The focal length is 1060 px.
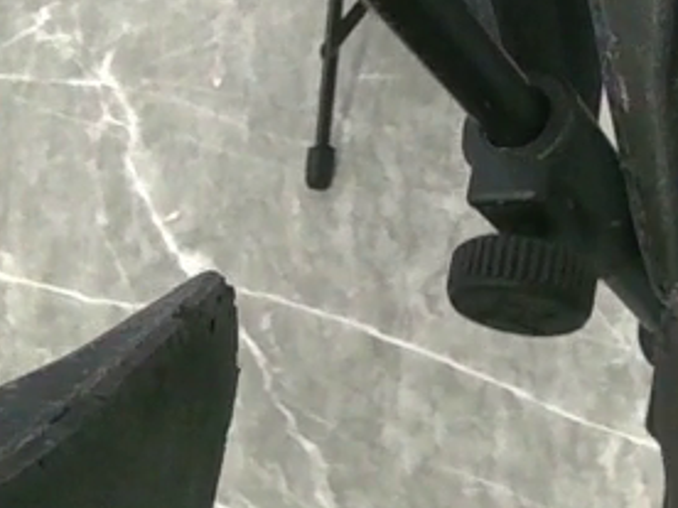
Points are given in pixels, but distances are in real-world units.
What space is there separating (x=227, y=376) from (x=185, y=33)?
1.589ft

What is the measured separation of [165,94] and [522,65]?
0.455 m

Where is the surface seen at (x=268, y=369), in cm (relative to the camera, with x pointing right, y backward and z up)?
(-3.1, -51.7, -5.4)

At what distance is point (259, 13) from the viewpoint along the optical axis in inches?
23.14

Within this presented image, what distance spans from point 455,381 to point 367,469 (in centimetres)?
5.5

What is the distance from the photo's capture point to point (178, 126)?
0.587m

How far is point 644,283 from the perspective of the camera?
0.568 ft

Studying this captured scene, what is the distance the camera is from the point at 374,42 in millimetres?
549

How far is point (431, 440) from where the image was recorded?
471mm

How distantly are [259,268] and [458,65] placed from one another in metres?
0.408

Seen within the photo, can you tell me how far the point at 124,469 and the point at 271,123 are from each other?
461 mm

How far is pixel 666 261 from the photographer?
0.166 meters

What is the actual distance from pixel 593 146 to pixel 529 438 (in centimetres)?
31.3

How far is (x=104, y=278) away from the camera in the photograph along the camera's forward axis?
1.888 ft

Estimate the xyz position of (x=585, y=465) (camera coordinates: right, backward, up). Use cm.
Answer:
(10.3, -43.8, -8.8)

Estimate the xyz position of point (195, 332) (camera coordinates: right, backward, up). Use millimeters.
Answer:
(-17, -132, -9)

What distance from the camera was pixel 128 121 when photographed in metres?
0.603

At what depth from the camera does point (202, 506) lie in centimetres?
13.9
